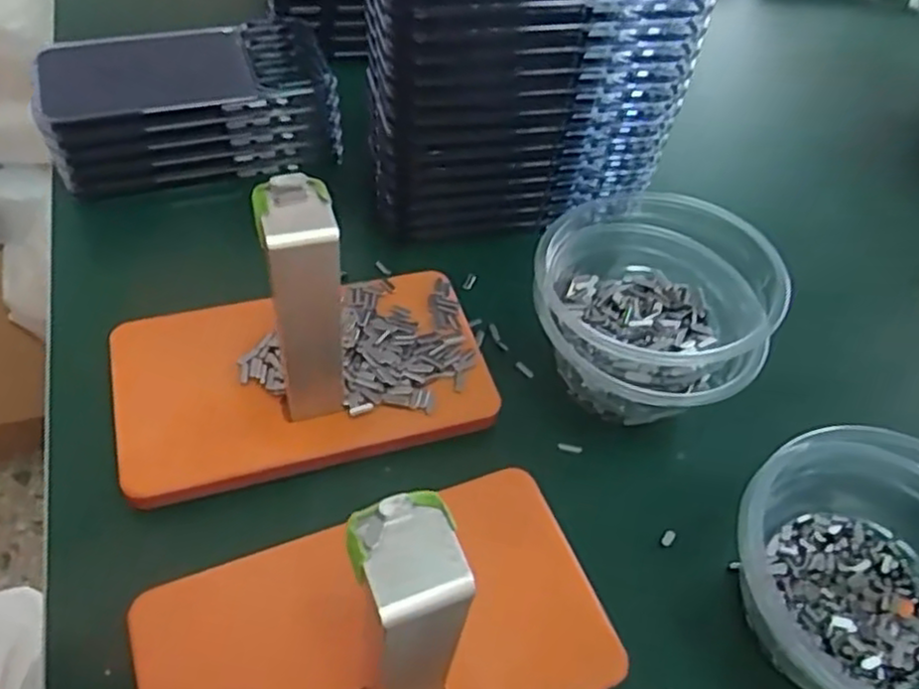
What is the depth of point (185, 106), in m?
0.424
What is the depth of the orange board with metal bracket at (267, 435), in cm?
31.5
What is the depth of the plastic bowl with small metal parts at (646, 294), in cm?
36.6
